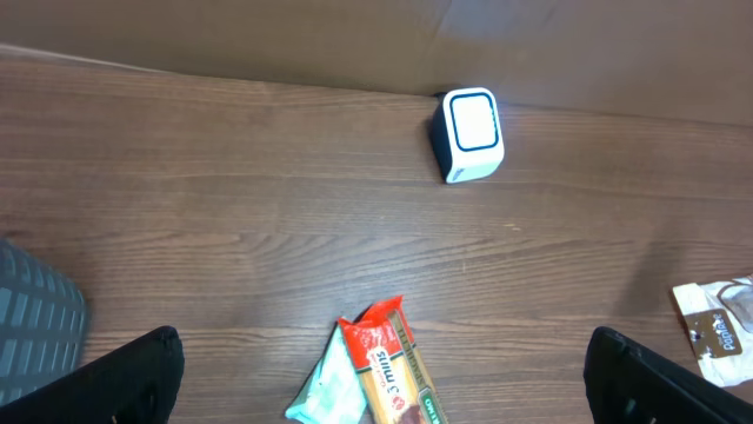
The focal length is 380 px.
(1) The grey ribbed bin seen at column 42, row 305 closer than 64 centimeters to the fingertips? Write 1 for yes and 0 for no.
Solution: 1
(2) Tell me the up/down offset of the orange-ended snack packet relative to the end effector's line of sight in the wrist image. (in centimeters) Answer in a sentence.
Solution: Offset is 29.8 centimeters down.
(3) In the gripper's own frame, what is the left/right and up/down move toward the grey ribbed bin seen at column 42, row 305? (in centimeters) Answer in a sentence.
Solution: It's 30.5 centimeters left and 15.4 centimeters down.
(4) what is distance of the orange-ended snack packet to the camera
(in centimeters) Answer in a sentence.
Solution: Its depth is about 47.5 centimeters.
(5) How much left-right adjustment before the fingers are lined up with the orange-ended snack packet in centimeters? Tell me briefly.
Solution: Around 0.8 centimeters right.
